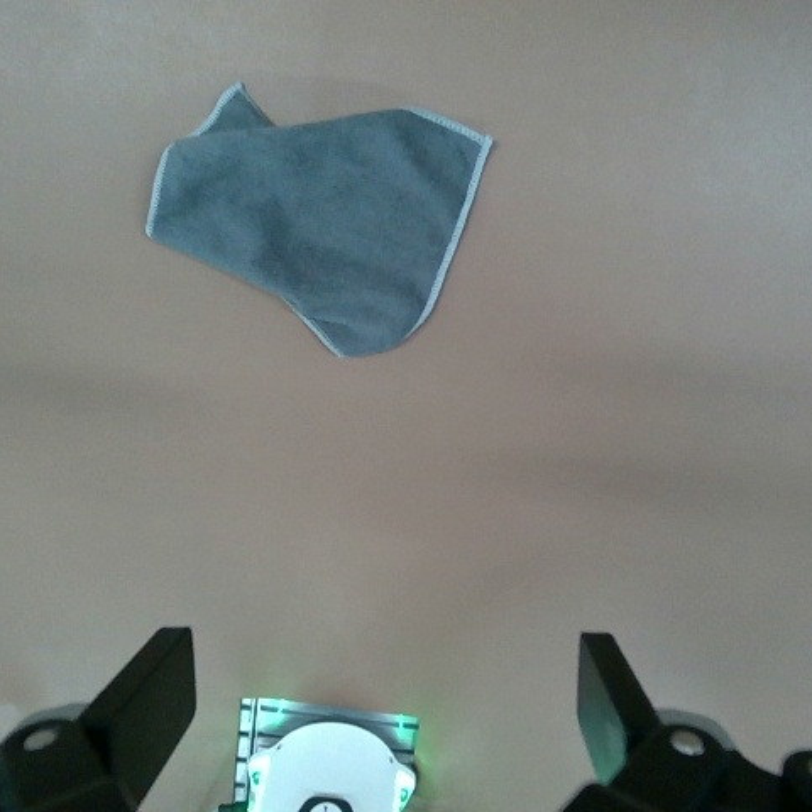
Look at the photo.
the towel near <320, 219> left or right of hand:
left
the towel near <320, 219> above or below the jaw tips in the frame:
above
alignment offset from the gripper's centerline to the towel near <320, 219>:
8.0 centimetres to the left, 17.1 centimetres up
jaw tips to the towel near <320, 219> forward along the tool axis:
39.7 centimetres
